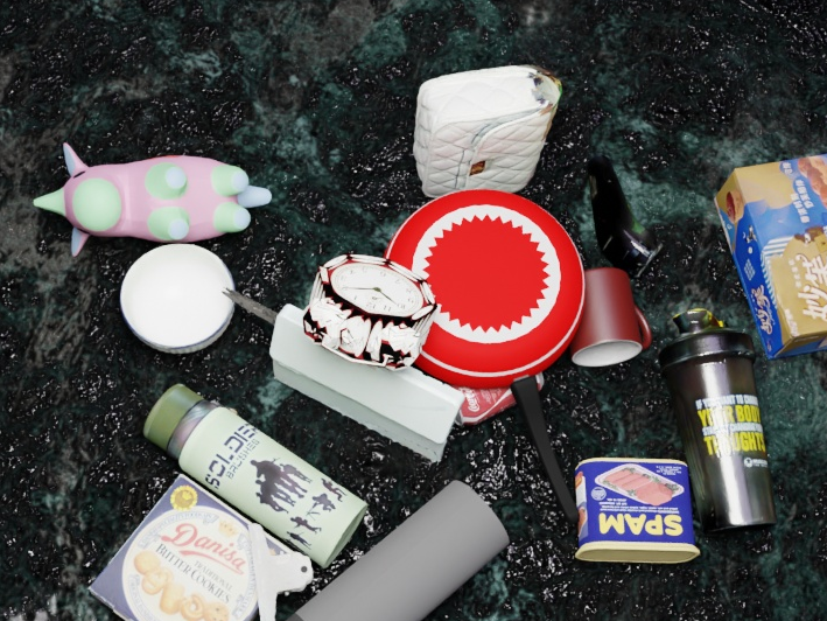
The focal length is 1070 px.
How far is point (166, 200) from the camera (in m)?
1.08
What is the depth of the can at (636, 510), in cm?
106.6
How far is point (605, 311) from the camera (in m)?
1.10
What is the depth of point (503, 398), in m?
1.08
